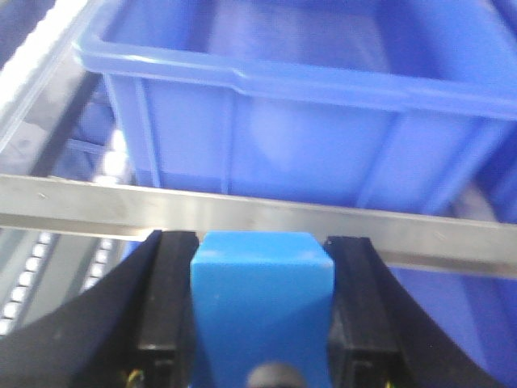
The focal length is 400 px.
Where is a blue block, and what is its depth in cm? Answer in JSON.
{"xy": [262, 286], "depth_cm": 9.5}
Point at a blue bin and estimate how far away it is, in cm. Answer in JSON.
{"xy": [372, 104], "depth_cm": 29.6}
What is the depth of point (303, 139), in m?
0.343
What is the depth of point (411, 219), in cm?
40.7
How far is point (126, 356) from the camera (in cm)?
7.5
